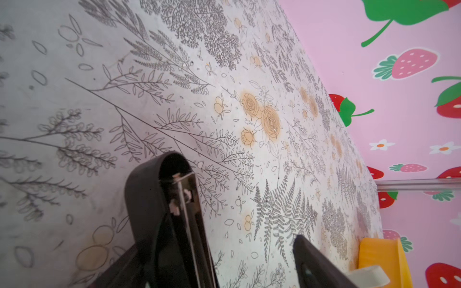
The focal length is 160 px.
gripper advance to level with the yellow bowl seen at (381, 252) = 5.7 inches
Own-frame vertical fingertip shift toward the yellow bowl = down
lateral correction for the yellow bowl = right
